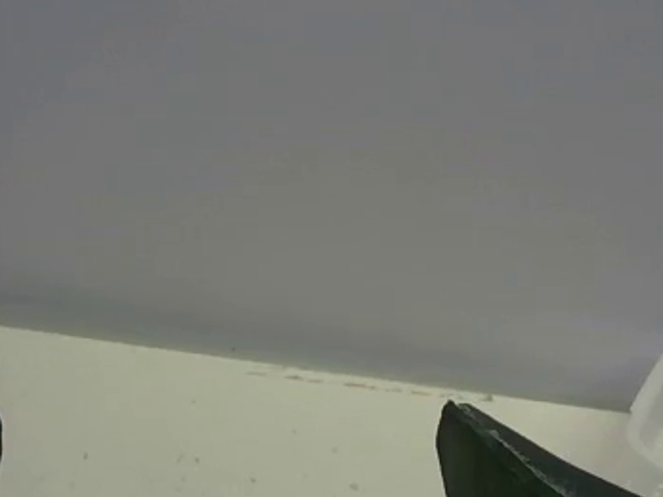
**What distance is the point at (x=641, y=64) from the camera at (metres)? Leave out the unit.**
0.733

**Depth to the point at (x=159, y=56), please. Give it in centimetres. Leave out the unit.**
67.6

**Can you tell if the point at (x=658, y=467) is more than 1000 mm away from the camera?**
Nope

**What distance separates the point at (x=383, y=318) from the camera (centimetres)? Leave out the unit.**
86.1

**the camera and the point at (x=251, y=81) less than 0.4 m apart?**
Nope

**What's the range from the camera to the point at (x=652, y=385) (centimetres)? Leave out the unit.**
80.1

